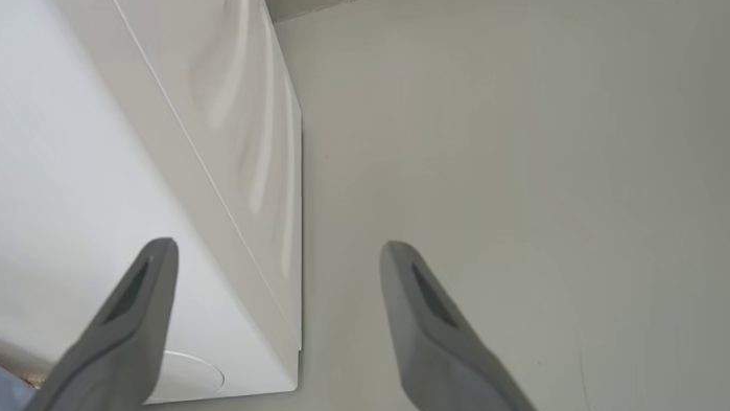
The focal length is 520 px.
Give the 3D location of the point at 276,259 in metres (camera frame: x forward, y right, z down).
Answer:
(0.452, -0.077, 0.049)

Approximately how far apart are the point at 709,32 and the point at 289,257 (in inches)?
22.81

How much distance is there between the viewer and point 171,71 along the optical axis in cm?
28.6

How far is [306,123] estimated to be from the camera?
729mm

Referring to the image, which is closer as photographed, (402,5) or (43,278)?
(43,278)

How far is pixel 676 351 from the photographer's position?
1.462 ft

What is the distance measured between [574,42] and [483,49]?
4.47 inches

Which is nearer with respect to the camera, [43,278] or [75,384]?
[75,384]

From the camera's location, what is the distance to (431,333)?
0.084m

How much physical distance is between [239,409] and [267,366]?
0.302ft

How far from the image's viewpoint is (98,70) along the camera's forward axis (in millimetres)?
211

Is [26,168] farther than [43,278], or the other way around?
[43,278]

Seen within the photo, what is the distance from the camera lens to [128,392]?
75 millimetres

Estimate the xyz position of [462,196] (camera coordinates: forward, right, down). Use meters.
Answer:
(0.593, 0.103, -0.010)

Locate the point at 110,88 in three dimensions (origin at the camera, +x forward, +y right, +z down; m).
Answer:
(0.218, -0.115, -0.053)

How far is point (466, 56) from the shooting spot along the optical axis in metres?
0.762

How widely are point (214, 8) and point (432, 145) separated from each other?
343mm

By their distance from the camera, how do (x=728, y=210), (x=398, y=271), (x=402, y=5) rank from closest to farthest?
(x=398, y=271), (x=728, y=210), (x=402, y=5)

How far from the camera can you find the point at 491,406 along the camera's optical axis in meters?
0.073

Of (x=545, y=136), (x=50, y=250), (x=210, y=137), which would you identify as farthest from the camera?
(x=545, y=136)

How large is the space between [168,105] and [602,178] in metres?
0.455

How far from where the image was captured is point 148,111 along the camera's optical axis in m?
0.252

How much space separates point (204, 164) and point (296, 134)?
0.341 meters
